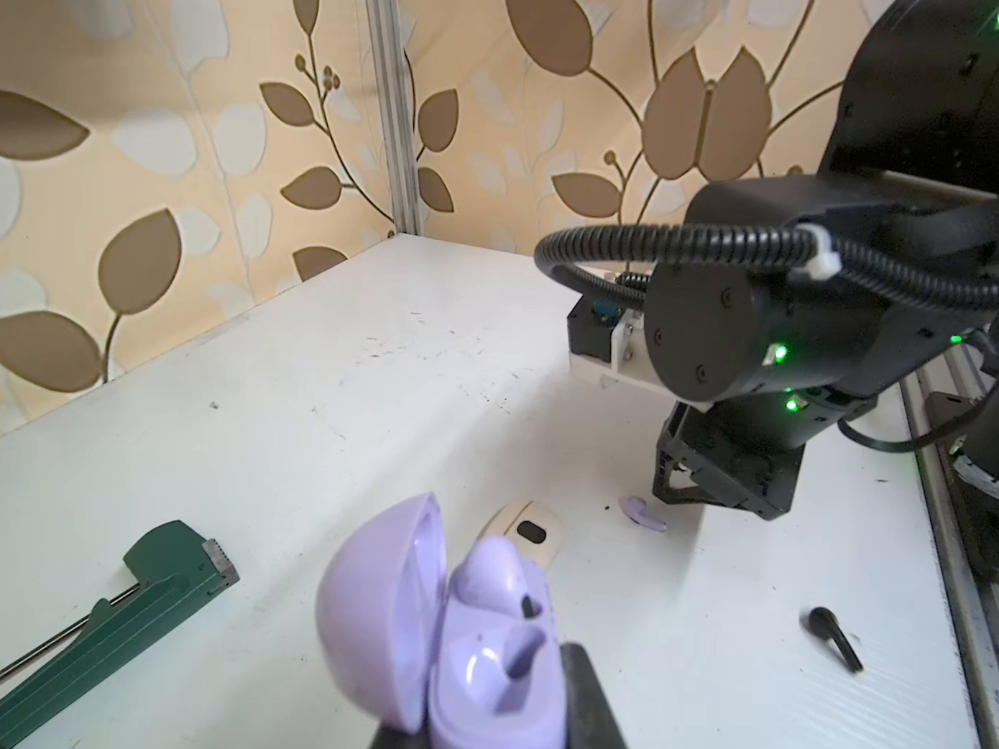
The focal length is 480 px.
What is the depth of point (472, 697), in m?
0.071
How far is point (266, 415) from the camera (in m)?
0.434
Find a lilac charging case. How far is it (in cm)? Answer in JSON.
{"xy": [445, 663], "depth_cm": 7.4}
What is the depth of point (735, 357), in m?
0.148
